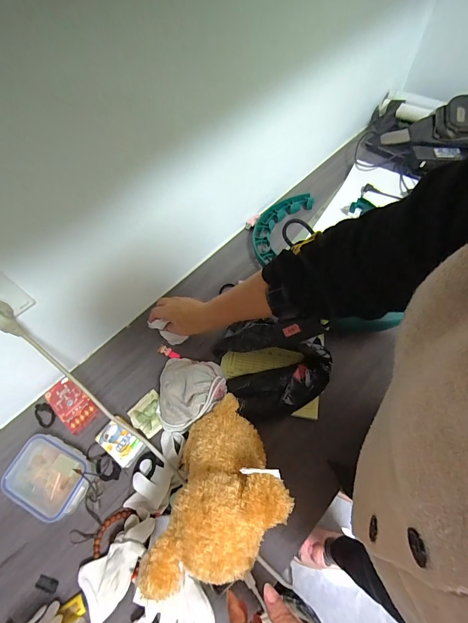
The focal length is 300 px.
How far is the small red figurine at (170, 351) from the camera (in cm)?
62.3
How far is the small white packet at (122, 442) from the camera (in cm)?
53.1
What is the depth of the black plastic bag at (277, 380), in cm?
56.8
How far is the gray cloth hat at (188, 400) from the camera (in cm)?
54.6
